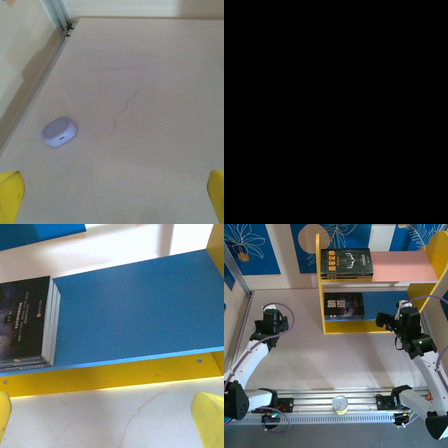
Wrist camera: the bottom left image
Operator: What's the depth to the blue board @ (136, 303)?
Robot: approx. 29.2 cm
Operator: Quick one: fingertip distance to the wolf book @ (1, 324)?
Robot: approx. 23.8 cm
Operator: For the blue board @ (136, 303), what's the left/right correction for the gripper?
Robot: 5.8 cm to the right
